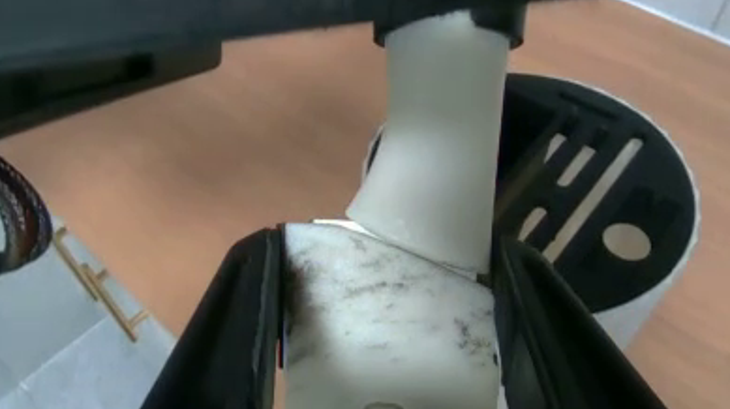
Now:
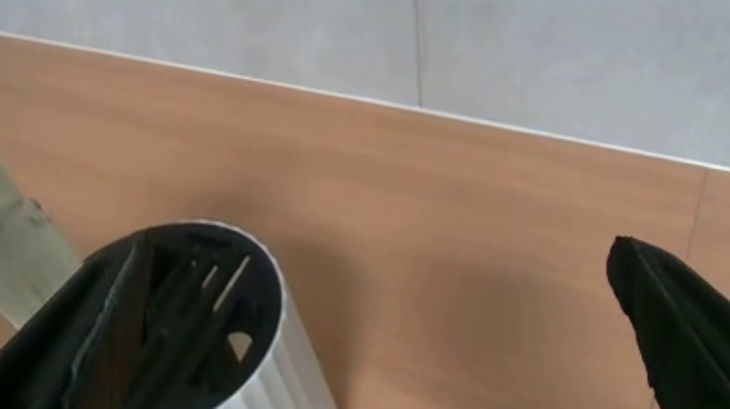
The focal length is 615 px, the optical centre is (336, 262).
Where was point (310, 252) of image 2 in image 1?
hidden
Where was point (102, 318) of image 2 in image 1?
on the gripper
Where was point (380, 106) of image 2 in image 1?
[660, 18]
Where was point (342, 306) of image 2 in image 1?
hidden
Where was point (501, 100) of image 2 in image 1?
out of view
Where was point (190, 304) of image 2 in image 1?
[568, 176]
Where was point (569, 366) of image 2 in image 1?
out of view
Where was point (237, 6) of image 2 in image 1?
out of view
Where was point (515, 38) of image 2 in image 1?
out of view
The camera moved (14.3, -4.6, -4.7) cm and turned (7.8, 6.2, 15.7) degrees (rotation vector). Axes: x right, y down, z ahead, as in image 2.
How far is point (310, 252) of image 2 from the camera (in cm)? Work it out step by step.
Match in image 1: hidden, so can't triangulate
Depth ≈ 59.7 cm
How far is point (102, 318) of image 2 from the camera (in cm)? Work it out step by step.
Match in image 1: it moves with the camera, so can't triangulate
Depth ≈ 9.3 cm
